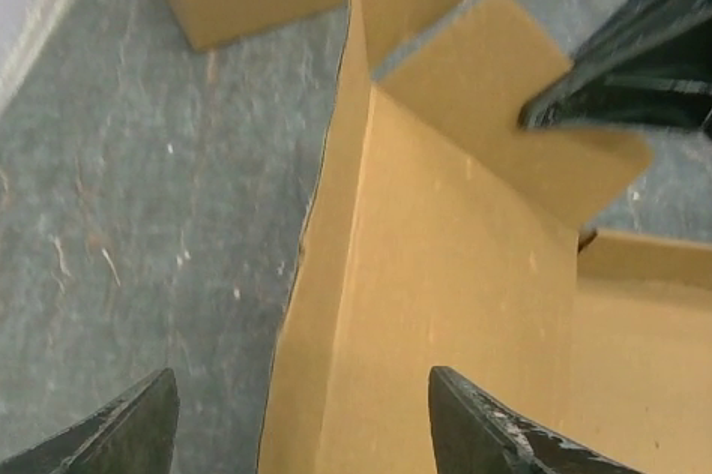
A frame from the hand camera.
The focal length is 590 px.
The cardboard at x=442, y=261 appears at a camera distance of 261mm.
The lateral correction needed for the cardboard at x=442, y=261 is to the right.
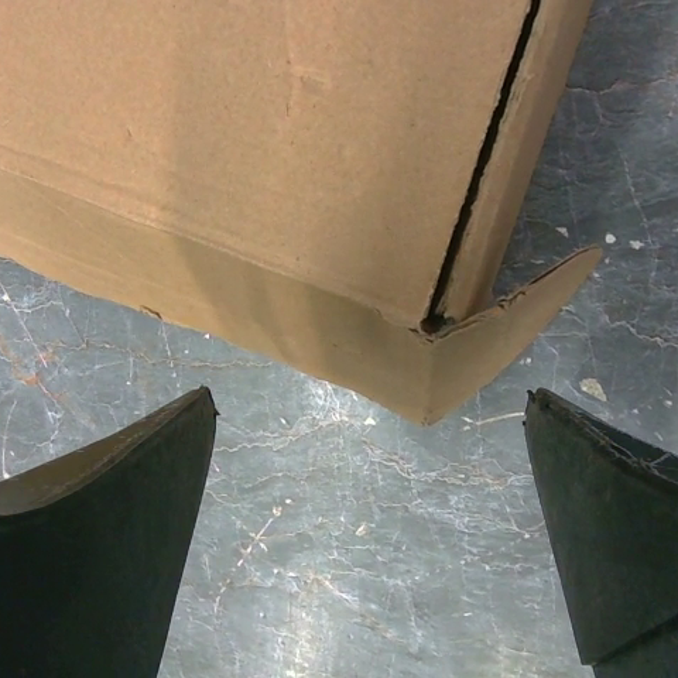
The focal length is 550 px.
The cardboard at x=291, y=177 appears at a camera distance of 117mm.
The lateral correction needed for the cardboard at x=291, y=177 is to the left.
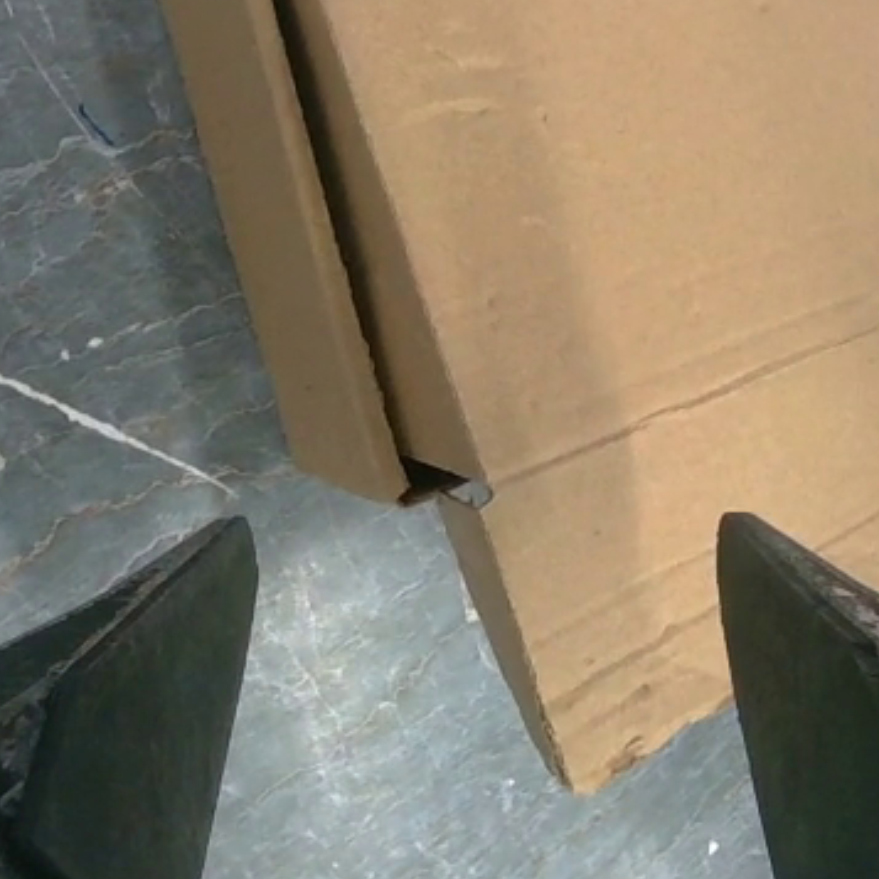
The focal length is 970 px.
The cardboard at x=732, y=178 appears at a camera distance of 204mm.
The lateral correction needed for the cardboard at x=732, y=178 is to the right.
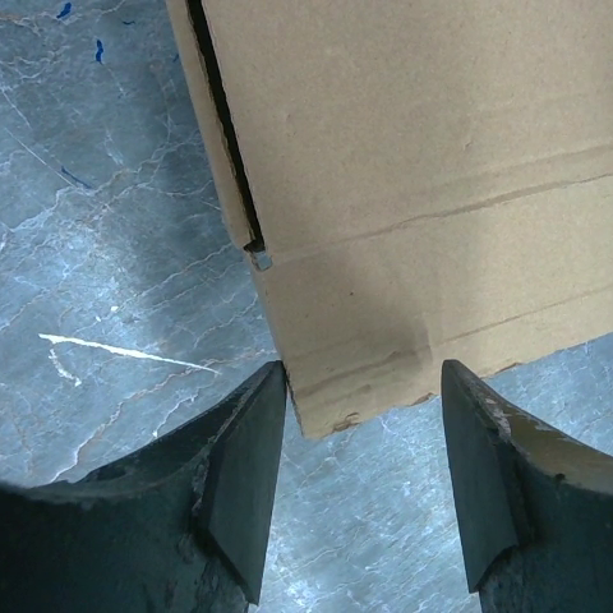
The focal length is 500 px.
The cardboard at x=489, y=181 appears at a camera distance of 137mm.
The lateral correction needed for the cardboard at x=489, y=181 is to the right.
